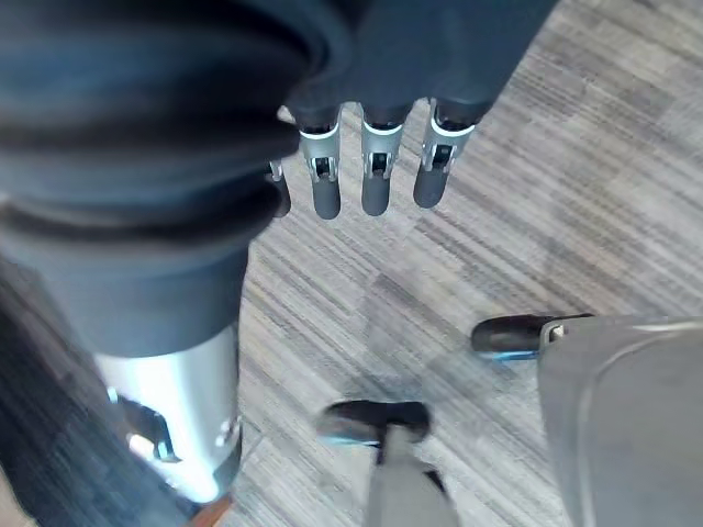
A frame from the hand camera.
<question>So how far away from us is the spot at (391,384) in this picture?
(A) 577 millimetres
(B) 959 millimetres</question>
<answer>A</answer>
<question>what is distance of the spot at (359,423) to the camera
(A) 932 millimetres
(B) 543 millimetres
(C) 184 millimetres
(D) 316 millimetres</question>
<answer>B</answer>
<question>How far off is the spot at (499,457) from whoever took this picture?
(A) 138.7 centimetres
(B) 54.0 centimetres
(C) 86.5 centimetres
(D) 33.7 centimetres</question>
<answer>B</answer>
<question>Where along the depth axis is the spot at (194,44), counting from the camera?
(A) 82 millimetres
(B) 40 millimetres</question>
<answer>B</answer>
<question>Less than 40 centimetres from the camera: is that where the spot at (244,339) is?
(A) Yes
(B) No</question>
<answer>B</answer>
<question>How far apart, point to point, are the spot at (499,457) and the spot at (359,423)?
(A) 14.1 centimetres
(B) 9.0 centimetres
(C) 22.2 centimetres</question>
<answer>C</answer>
